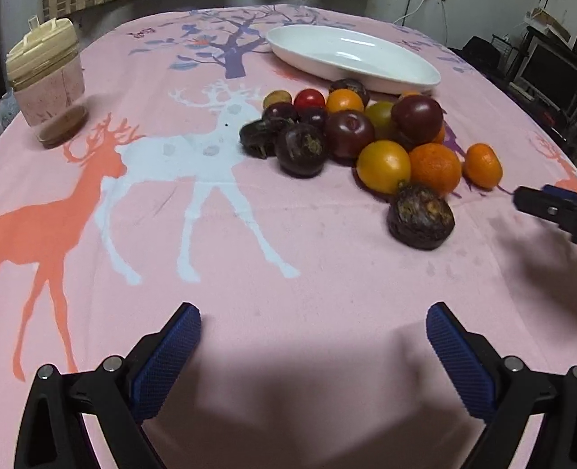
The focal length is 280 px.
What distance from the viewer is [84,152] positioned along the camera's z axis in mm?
189

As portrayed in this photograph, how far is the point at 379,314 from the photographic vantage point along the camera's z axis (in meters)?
0.133

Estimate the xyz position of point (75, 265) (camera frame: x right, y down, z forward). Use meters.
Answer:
(-0.131, 0.019, 0.132)

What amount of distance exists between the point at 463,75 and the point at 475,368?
1.918ft

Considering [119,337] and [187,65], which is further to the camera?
[187,65]

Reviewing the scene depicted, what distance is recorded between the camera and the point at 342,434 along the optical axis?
0.321ft

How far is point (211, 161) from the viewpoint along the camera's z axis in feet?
0.625

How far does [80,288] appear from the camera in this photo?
4.89 inches

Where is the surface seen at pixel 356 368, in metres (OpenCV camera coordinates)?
(0.031, 0.063, 0.116)

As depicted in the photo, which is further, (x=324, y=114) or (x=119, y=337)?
(x=324, y=114)

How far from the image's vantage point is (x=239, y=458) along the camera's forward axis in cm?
8.8

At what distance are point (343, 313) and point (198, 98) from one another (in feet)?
0.791

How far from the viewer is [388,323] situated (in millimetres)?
130

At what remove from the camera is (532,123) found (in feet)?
1.115

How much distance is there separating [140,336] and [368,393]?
0.369ft

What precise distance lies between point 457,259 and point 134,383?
18.2cm

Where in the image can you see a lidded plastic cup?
(45, 84)

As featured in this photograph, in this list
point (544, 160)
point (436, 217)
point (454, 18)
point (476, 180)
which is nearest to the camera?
point (436, 217)
